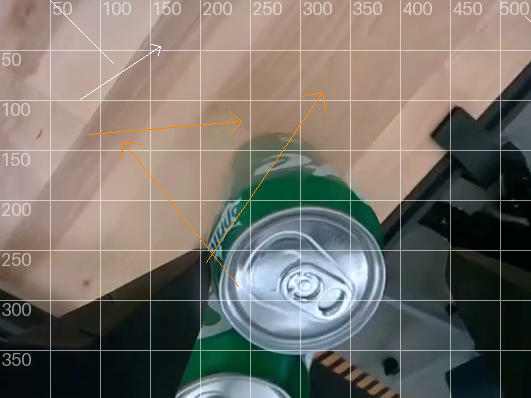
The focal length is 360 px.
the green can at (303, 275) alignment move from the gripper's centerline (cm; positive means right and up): -0.7, -0.5
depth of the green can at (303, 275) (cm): 11.4
